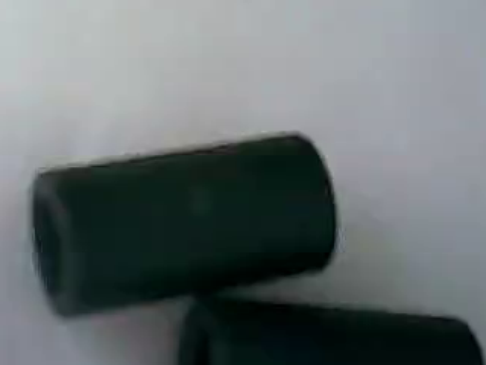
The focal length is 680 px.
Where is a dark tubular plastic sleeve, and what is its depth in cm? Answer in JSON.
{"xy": [131, 231], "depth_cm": 18.5}
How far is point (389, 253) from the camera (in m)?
0.217
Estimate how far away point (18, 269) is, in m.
0.229
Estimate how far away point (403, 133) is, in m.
0.207
